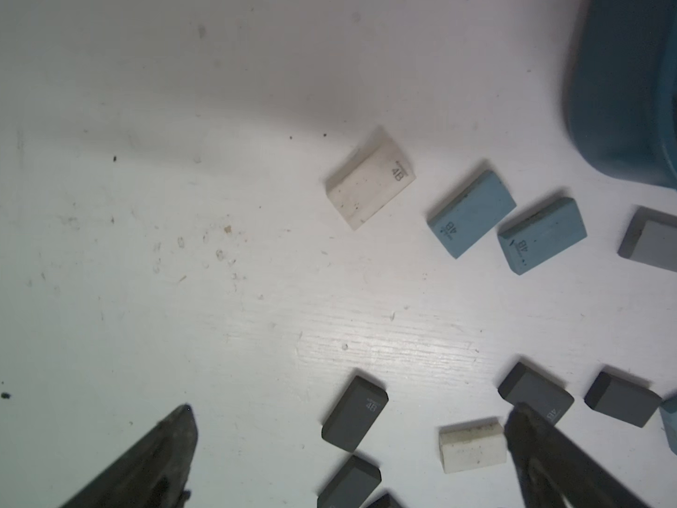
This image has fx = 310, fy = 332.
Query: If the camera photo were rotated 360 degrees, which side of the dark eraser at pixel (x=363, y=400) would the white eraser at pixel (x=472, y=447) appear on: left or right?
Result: right
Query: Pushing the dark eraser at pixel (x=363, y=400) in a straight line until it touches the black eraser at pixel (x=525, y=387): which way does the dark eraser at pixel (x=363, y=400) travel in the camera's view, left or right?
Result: right
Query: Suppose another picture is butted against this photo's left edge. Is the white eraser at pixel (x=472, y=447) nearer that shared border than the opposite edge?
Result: no
